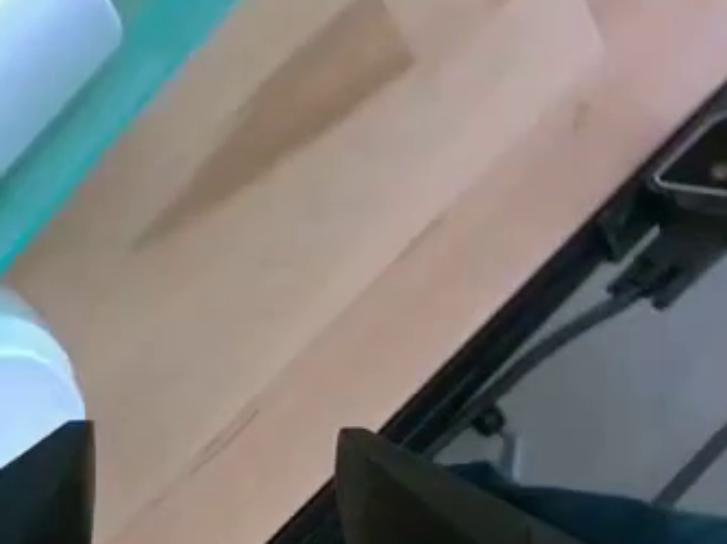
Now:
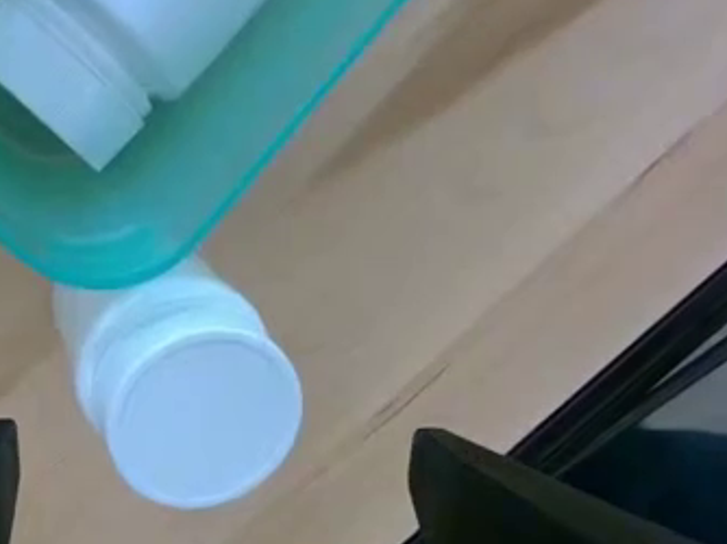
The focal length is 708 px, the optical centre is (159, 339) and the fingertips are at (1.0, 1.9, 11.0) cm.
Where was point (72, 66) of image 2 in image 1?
out of view
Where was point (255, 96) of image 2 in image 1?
[52, 178]
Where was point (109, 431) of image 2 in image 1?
out of view
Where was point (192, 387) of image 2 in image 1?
out of view
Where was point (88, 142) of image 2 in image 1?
out of view
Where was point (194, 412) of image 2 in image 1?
out of view
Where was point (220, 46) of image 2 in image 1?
[34, 140]
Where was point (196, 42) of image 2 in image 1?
[11, 136]
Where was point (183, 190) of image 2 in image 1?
out of view
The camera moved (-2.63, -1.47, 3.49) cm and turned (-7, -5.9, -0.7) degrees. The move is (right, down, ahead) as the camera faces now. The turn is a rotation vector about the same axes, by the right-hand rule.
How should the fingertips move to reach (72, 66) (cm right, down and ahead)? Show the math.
Match in image 1: out of view, so can't triangulate
Depth ≈ 12.9 cm
Right of the camera = (x − centre x) × depth / focal length = (72 − 159) × 12.9 / 708 = -1.6 cm
Down from the camera = (y − centre y) × depth / focal length = (66 − 339) × 12.9 / 708 = -5.0 cm
From the fingertips = (right, down, depth) − fingertips = (-1.6, -5.0, 12.9) − (1.0, 1.9, 11.0) = (-2.6, -6.9, 1.9) cm
Between the fingers? no
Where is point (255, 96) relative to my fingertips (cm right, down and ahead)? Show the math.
Match in image 1: (52, 178)
Lens distortion: small
With the camera's turn undone = (52, 178) rotated by (7, 5.9, 0.7) degrees = (126, 85)
Disparity in x = 126 − 255 = -129 px
Pixels from centre = 126 − 159 = -33 px
Depth = (focal length × move right − pixels from centre × move ahead) / disparity = (708 × (-2.63) − (-33) × 3.49) / (-129) = (-1862.04 − (-115.17)) / (-129) = -1746.87 / (-129) = 13.5 cm
Right of the camera = (x − centre x) × depth / focal length = (255 − 159) × 13.5 / 708 = 1.8 cm
Down from the camera = (y − centre y) × depth / focal length = (96 − 339) × 13.5 / 708 = -4.6 cm
From the fingertips = (right, down, depth) − fingertips = (1.8, -4.6, 13.5) − (1.0, 1.9, 11.0) = (0.8, -6.5, 2.5) cm
Between the fingers? no
